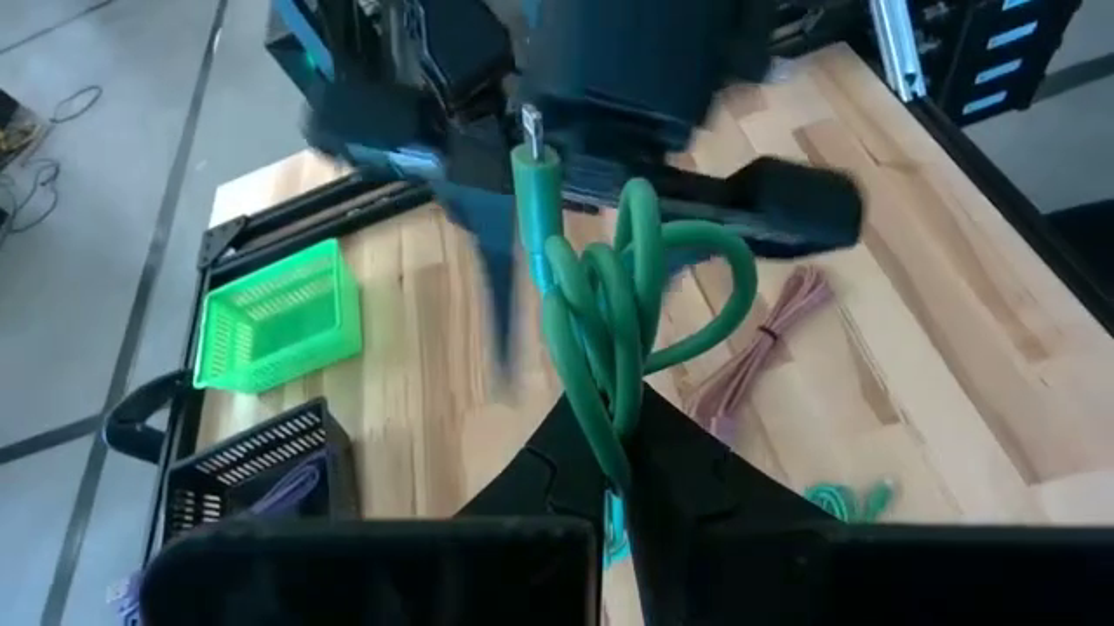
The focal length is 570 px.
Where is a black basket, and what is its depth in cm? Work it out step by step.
Pixel: (218, 480)
Edges: (168, 480), (351, 456)
Apparent size = sqrt((351 - 168)^2 + (480 - 456)^2) = 185 px
True size ≈ 15.8 cm
Distance = focal length * true size / apparent size = 570 * 15.8 / 185 = 48.7 cm
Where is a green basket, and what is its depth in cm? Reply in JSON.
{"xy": [281, 315], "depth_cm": 59.2}
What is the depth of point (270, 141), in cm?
244.7
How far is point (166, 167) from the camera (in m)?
2.636
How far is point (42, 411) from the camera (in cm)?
200.3
